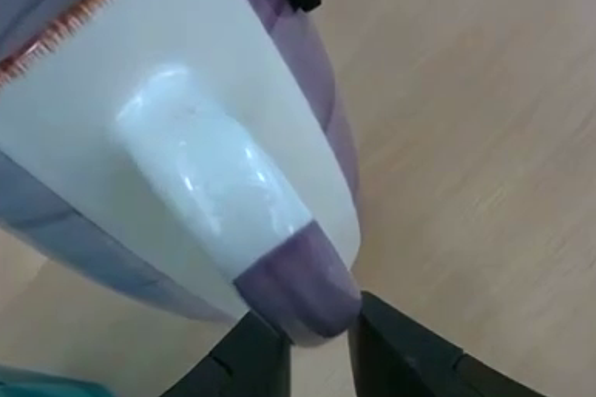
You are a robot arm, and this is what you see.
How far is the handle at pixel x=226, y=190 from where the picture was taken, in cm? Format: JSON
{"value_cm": 7.3}

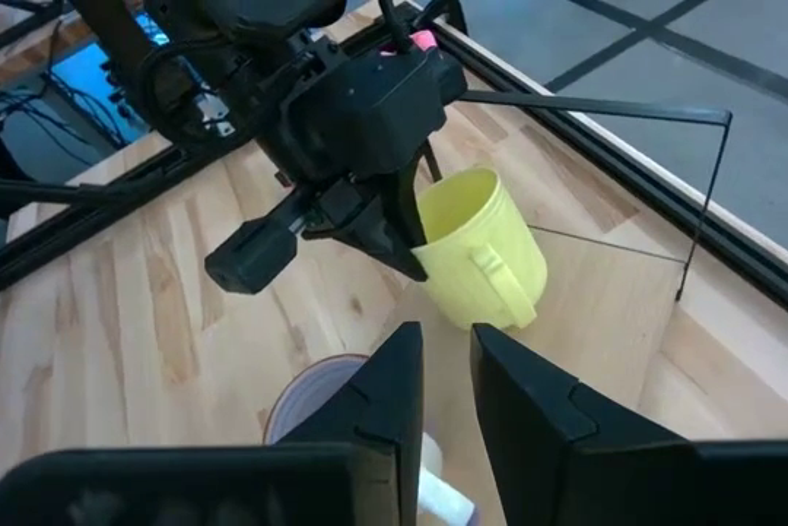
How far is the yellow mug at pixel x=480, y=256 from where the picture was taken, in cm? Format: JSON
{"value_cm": 28.4}

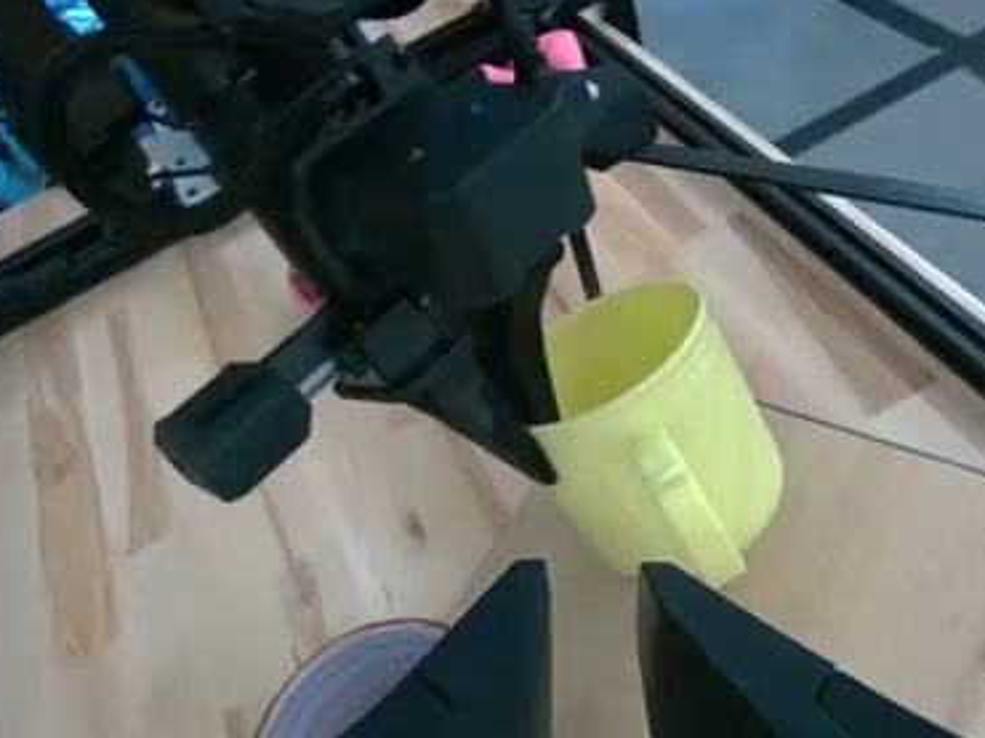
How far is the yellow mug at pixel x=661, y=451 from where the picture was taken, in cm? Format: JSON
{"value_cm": 28.5}

